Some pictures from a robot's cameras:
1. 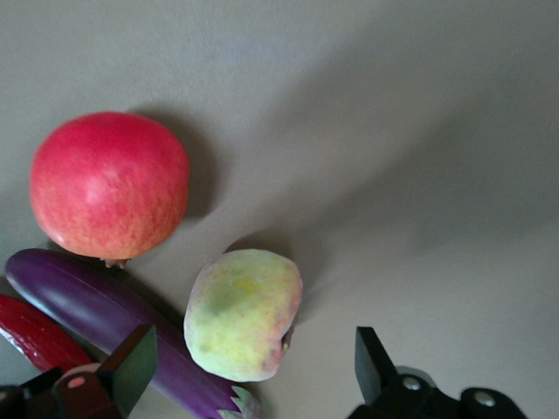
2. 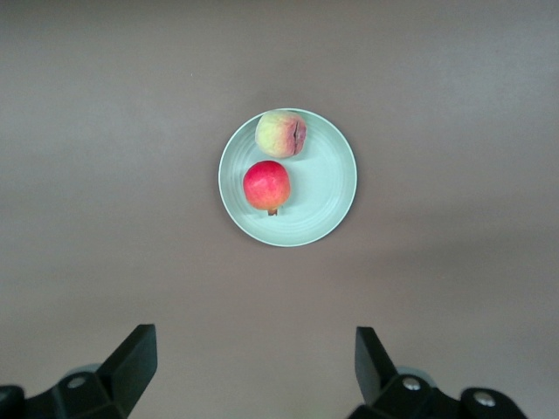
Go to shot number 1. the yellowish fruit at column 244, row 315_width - 6.0 cm
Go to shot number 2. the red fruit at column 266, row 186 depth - 49.7 cm
